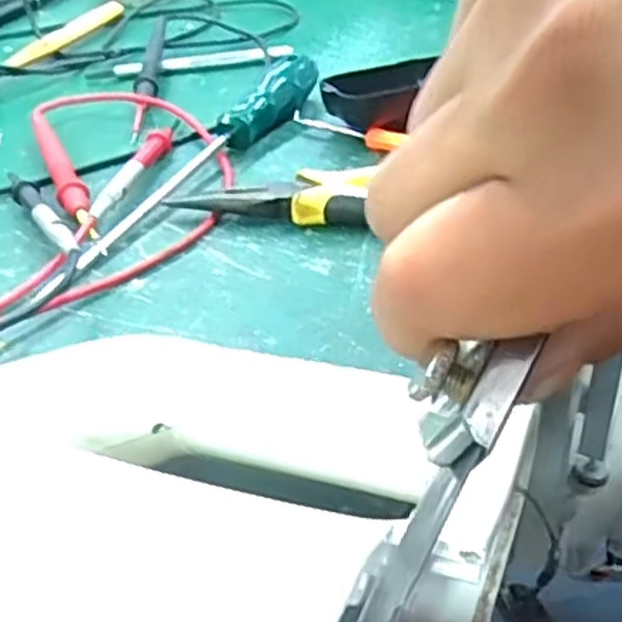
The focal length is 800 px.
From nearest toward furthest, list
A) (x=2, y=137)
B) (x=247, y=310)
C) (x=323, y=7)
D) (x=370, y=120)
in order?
1. (x=247, y=310)
2. (x=370, y=120)
3. (x=2, y=137)
4. (x=323, y=7)

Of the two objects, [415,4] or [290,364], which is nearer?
[290,364]

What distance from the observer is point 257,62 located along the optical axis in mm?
532

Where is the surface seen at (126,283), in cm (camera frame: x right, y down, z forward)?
(-7.6, -1.1, 33.1)

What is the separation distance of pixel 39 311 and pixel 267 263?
0.093 meters

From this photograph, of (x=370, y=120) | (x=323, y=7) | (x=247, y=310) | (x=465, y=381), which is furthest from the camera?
(x=323, y=7)

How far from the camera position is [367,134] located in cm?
41.1

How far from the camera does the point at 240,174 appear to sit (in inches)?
15.99

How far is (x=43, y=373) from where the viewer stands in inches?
8.66

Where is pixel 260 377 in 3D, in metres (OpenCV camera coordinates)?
(-0.015, 0.019, 0.230)

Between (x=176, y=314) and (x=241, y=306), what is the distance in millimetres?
26

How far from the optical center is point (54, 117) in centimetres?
47.7

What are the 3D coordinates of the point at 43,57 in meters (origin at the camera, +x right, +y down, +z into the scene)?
(-0.190, -0.180, 0.576)

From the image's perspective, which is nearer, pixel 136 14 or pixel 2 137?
pixel 2 137

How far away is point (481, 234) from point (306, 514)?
75 millimetres

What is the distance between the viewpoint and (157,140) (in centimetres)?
41.9

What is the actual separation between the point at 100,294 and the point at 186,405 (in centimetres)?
11.7

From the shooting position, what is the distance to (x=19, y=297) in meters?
0.331

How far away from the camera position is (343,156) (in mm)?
412

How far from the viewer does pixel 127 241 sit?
1.177 feet

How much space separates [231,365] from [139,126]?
0.892 ft

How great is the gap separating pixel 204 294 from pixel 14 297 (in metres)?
0.080

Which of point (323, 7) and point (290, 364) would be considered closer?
point (290, 364)
